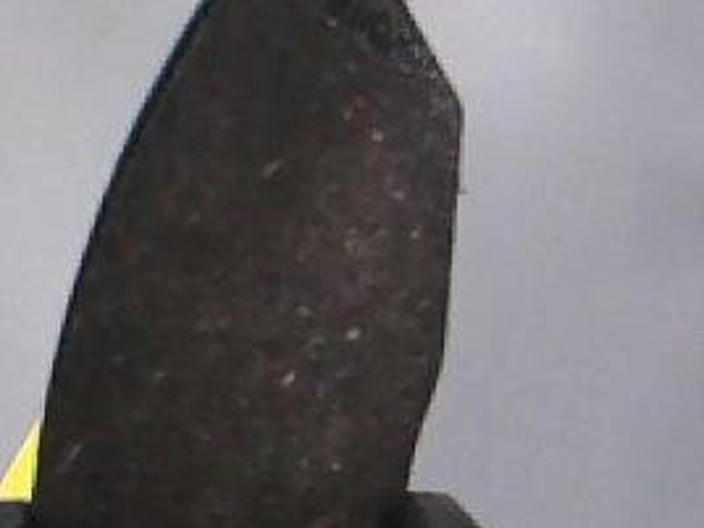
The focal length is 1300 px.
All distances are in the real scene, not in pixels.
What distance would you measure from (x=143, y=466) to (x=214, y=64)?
39 mm

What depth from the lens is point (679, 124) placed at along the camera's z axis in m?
2.229

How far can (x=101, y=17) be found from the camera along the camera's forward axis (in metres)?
2.477

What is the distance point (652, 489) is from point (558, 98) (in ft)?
3.025

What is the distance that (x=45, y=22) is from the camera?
2.450 meters

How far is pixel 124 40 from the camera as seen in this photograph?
2398mm

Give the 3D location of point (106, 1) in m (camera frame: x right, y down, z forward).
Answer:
(-0.485, -0.520, 2.531)

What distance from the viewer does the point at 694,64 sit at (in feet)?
7.882

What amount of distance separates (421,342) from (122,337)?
2.8cm

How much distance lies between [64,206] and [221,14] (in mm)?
1876

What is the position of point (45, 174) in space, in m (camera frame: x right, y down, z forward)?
(-0.484, -0.142, 2.017)

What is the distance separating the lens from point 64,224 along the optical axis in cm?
190.6

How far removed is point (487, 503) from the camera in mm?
1498

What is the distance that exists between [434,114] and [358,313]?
0.065 feet

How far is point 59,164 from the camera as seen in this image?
6.715 feet

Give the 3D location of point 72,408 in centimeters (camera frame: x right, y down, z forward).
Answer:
(-2.7, 1.4, 12.2)

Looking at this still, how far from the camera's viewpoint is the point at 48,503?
0.400 ft
